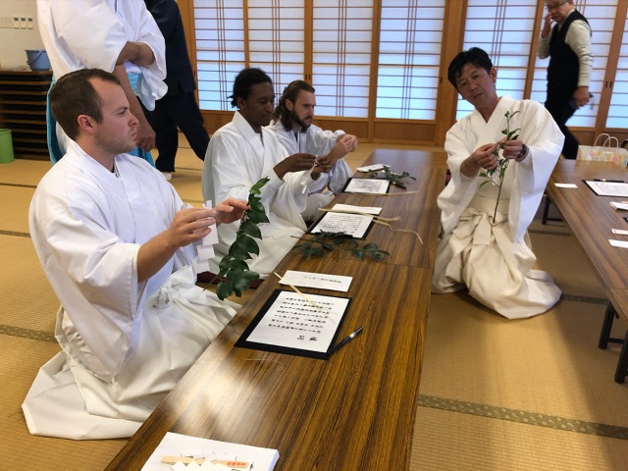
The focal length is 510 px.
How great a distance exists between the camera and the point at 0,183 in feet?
16.9

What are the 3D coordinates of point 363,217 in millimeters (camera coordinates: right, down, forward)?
(250, -92, 2570)

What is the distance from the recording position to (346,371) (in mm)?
1317

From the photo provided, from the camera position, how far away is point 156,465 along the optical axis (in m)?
1.02

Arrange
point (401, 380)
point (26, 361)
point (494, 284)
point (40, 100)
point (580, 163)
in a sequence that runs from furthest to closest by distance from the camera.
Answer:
point (40, 100) → point (580, 163) → point (494, 284) → point (26, 361) → point (401, 380)

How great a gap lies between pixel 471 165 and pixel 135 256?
194 cm

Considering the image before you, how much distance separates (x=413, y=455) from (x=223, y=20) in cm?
726

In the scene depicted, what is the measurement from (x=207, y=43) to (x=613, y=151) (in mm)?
5972

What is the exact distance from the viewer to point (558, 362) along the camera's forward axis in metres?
2.32

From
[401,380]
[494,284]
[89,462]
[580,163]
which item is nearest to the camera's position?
[401,380]

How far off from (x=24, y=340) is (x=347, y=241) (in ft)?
5.22

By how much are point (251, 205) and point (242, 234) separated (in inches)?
4.0

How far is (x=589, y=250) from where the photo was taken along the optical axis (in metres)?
2.15

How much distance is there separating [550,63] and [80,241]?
14.7ft

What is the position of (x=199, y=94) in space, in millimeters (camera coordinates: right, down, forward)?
(-1820, -2242, 8109)

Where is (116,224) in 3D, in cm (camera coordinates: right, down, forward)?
(-66, -4, 171)

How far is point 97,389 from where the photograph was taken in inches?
68.4

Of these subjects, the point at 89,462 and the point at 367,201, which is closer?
the point at 89,462

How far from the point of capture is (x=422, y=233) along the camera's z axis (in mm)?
2371

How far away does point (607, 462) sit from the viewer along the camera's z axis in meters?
1.74

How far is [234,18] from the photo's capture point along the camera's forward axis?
7.56 metres

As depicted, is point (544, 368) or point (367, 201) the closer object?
point (544, 368)

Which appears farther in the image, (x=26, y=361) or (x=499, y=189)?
(x=499, y=189)
